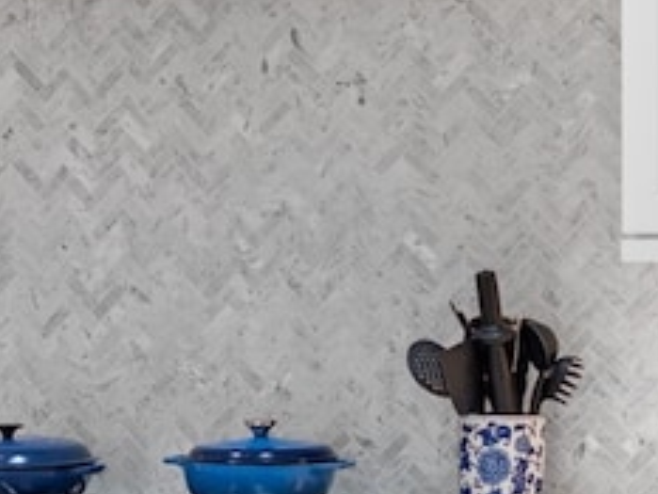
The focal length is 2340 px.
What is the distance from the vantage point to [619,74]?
151 inches

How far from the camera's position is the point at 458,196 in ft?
12.8

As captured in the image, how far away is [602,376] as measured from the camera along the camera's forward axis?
384 cm

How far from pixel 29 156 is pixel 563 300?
0.99 metres

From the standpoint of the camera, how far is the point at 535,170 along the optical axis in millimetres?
3866

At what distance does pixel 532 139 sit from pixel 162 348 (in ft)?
2.40

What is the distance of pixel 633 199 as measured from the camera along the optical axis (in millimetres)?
3408

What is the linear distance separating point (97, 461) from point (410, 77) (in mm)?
846

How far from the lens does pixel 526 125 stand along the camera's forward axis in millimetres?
3870

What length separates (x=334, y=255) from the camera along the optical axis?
395 cm

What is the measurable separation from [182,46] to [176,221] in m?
0.30

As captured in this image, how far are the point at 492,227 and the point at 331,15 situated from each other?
45 cm

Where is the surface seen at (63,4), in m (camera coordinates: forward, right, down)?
(4.12, -0.47, -0.43)

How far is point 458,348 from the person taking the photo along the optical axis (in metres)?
3.67

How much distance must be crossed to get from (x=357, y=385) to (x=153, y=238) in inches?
17.6

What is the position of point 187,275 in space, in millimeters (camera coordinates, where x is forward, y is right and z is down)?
(4033, -243, 48)

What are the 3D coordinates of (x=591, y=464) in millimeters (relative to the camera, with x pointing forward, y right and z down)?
(3837, 424, 352)

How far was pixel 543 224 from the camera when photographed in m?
3.86
